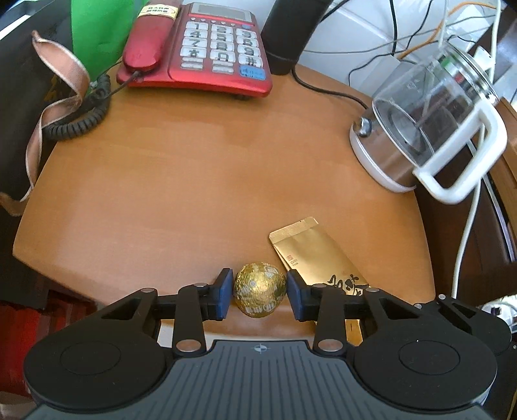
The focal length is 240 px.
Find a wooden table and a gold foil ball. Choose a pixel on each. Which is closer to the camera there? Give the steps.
Wooden table: pixel (200, 181), depth ≈ 21.2 cm
Gold foil ball: pixel (260, 288), depth ≈ 13.7 cm
Compare the depths: 13.7 < 21.2
Closer to the camera: gold foil ball
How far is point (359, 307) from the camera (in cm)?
8.9
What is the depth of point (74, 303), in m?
0.385
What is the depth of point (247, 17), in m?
0.293
